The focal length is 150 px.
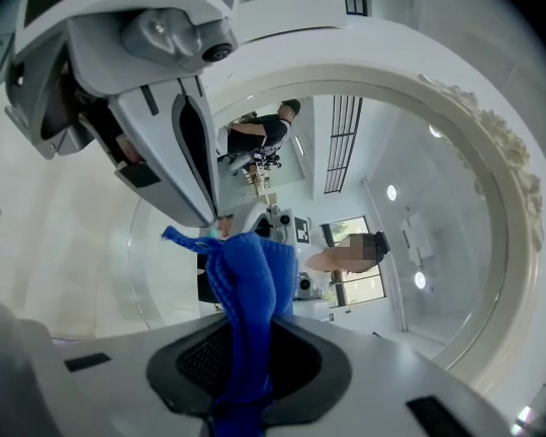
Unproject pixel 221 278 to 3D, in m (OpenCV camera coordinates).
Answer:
(-0.030, 0.036, 0.084)

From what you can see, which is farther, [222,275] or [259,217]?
[259,217]

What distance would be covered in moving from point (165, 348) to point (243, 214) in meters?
0.186

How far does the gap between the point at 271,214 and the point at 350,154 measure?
5533 mm

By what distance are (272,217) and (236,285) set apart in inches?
7.41

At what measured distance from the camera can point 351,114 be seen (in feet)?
11.337

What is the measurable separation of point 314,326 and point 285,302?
27 mm

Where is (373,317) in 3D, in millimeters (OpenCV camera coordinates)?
(3928, 3609, 4616)

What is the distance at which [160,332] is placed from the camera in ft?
0.166

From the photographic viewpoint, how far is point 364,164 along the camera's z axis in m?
5.244

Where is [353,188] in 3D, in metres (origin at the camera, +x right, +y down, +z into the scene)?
(3.530, -1.338, 6.395)

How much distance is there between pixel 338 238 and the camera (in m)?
6.359

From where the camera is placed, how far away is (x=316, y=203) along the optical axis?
255.68 inches

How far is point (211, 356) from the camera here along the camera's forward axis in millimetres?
56

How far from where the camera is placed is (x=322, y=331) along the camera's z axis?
0.064 metres

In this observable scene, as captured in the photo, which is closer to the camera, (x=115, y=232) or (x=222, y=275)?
(x=222, y=275)

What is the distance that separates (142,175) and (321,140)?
4.807 m

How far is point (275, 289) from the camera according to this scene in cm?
9.3

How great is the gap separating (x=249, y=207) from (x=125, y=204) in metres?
0.221

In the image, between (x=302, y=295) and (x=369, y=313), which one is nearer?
(x=302, y=295)

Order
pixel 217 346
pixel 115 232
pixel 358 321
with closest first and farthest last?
pixel 217 346 < pixel 115 232 < pixel 358 321

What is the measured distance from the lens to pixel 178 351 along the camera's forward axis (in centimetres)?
4.0

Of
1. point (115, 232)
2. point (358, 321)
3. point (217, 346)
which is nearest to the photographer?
point (217, 346)
